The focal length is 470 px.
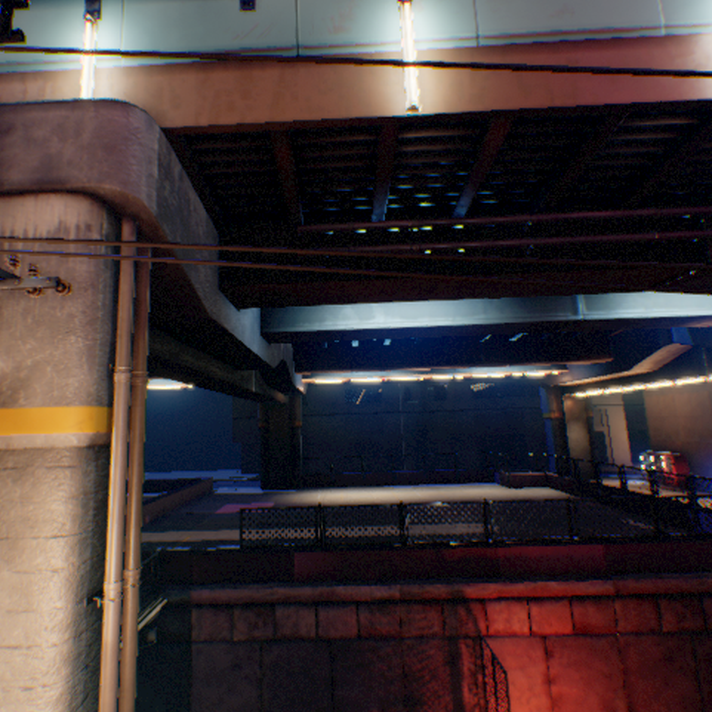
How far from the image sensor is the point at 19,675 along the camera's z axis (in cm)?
522

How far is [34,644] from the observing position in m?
5.28

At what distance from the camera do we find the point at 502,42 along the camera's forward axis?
7.30 m

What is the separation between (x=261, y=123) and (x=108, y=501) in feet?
19.3

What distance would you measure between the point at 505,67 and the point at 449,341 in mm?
23847

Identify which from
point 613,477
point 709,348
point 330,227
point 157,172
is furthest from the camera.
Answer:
point 613,477

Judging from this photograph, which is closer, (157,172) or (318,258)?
(157,172)

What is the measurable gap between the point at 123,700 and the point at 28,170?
7.03 metres

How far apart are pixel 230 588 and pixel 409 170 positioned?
1221 cm

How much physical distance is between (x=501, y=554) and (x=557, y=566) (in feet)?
5.34

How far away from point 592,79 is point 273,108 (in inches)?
192

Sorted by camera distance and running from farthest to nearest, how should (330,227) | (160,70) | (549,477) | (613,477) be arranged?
(613,477)
(549,477)
(330,227)
(160,70)

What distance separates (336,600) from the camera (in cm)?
1399

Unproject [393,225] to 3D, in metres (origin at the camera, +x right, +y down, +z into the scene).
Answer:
(0.76, -2.80, 10.09)

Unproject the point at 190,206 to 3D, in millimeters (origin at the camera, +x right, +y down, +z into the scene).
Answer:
(-2981, -2685, 8178)

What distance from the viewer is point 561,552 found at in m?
14.6

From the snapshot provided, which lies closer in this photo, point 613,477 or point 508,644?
point 508,644

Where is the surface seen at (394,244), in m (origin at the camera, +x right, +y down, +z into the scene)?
(0.79, -2.38, 10.04)

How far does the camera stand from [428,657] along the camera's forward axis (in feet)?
45.6

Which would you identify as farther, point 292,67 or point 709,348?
point 709,348

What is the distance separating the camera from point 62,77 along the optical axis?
7016 millimetres

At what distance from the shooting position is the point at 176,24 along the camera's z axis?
23.5 ft

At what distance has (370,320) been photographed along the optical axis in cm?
1570
